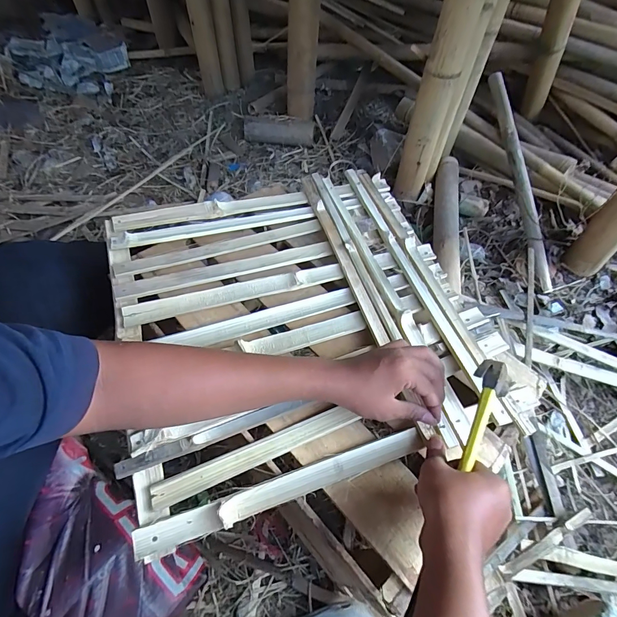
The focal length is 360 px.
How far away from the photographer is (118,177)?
3.874ft

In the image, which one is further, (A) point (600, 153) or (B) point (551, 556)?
(A) point (600, 153)

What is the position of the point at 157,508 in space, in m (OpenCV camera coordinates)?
(-0.165, 0.219, 0.395)

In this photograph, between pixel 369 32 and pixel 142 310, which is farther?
pixel 369 32

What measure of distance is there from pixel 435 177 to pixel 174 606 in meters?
1.25

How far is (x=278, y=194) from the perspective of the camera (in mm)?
692

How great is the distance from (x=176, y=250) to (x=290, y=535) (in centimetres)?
56.6

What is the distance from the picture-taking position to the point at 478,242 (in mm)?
1112

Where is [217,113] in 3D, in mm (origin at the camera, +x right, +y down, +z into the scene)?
(-363, -782, 1442)

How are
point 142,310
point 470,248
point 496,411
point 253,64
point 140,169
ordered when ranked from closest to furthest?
point 496,411, point 142,310, point 470,248, point 140,169, point 253,64

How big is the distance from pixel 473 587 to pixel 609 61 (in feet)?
5.35

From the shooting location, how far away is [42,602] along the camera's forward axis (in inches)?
16.32

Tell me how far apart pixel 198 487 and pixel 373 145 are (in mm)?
1246

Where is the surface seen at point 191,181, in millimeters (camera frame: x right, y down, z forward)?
(-389, -423, 1194)

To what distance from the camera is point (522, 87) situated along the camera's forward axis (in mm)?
1350

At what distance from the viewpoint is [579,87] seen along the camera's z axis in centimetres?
130.2

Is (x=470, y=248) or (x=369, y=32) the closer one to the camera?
(x=470, y=248)

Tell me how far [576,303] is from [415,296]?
0.74 meters

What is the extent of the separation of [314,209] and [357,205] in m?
0.09

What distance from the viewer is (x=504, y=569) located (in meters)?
0.62

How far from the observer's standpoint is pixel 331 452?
43.9cm

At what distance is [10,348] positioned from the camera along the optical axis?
27.5 cm

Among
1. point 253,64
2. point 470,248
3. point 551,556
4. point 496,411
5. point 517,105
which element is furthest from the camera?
point 253,64
